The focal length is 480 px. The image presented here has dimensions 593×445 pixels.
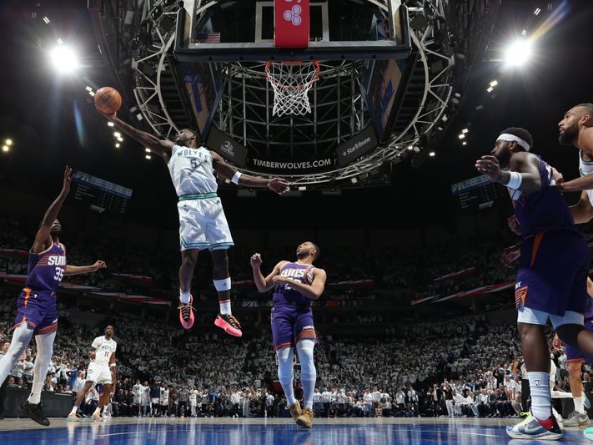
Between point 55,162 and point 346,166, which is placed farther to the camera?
point 55,162

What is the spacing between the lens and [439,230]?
114 ft

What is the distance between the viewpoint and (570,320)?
11.3ft

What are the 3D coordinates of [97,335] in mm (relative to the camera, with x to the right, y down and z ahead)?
(-10789, 6093, 25650)

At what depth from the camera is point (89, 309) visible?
29.2m

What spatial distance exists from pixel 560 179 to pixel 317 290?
2696mm

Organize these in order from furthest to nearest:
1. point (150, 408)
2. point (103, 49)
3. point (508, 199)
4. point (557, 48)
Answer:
point (508, 199) > point (150, 408) > point (557, 48) > point (103, 49)

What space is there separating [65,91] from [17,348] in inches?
665

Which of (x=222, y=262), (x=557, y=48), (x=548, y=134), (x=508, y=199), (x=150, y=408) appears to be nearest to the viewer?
(x=222, y=262)

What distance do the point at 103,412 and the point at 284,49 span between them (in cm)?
1056

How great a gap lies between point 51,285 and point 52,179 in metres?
24.9

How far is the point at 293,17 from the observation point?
803cm

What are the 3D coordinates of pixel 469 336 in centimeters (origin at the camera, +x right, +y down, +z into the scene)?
(956, 629, 2688)

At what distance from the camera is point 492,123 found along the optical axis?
2233 centimetres

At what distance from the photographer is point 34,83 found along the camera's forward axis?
18.8 metres

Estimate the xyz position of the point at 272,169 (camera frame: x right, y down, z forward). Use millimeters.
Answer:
(-867, -1899, 17060)

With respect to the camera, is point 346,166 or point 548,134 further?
point 548,134

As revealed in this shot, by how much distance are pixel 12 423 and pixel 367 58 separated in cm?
734

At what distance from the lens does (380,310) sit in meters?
31.8

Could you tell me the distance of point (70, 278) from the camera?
2676cm

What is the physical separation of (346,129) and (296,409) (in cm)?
1808

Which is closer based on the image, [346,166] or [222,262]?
[222,262]

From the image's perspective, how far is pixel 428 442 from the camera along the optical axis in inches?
130
